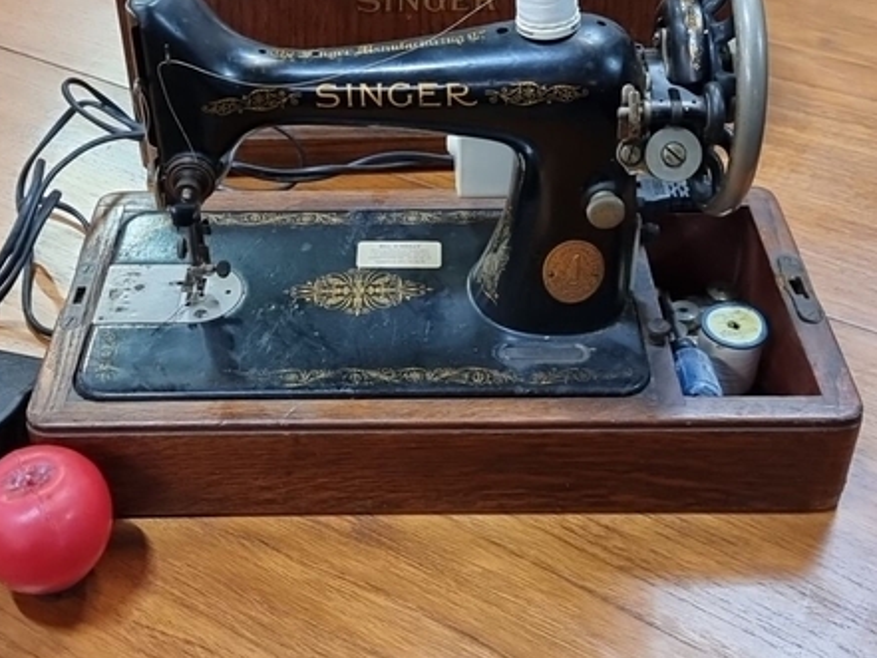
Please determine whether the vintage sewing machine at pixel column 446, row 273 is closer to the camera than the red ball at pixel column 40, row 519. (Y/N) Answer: N
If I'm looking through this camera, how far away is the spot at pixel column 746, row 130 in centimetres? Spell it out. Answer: One hundred four centimetres
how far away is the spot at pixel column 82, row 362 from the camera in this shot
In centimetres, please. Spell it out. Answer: One hundred fifteen centimetres
